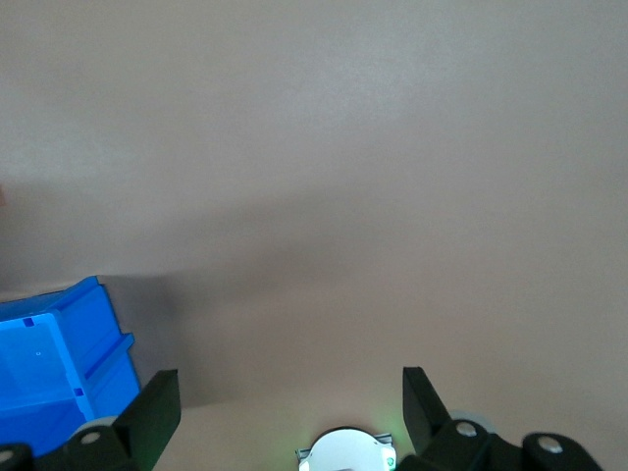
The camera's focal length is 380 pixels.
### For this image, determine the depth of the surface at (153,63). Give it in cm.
around 55.5 cm

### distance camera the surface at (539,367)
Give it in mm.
around 676 mm

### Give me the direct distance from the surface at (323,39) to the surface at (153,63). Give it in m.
around 0.252 m

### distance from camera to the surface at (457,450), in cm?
around 9.6 cm

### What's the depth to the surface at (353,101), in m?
around 0.564 m

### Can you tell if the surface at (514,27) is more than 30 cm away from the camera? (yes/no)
yes

